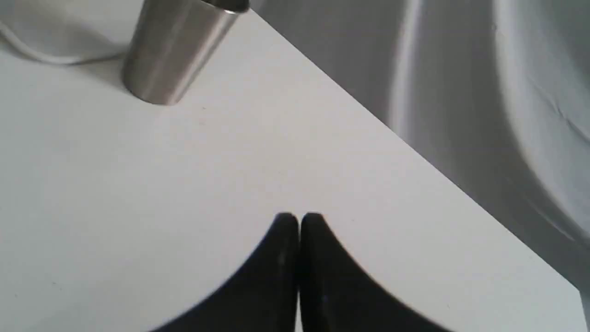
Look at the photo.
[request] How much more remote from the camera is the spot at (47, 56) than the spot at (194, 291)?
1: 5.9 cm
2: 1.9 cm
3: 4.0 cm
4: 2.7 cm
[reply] 1
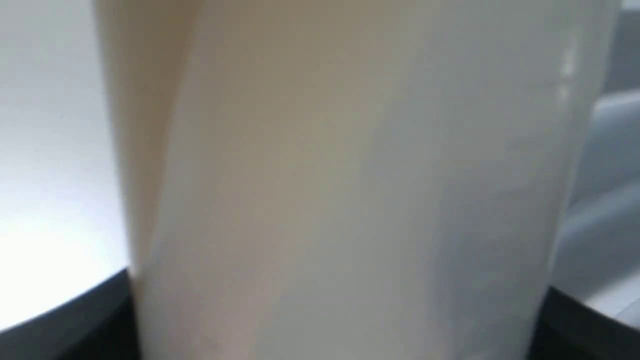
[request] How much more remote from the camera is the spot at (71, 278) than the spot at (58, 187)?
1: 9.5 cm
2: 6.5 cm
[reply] 2
